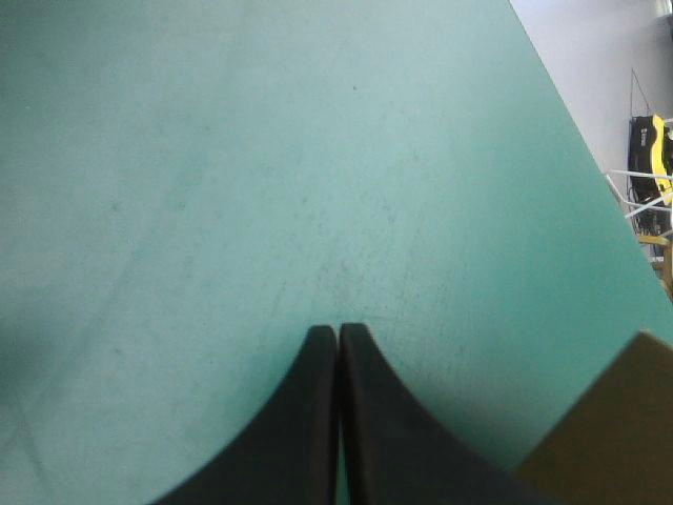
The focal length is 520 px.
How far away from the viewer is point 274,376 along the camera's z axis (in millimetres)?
235

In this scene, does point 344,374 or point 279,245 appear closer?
point 344,374

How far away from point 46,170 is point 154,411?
0.304 ft

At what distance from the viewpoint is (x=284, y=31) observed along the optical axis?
270 mm

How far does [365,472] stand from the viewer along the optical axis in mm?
65

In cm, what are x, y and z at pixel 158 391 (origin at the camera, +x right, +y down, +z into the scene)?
(-6.4, 6.1, 19.3)

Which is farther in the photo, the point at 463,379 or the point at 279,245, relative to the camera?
the point at 463,379

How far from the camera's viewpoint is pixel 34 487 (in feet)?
0.524

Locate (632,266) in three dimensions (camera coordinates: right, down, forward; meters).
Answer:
(0.421, 0.056, 0.737)

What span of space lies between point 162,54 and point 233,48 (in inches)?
1.54

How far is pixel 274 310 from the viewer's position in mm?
240

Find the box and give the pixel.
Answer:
[620, 431]

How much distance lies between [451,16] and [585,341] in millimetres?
361

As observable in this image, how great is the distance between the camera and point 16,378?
6.30 inches

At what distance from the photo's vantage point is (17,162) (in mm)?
168

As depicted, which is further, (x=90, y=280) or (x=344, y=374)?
(x=90, y=280)

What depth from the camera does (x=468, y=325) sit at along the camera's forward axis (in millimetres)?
372

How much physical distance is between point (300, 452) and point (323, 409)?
0.012 m
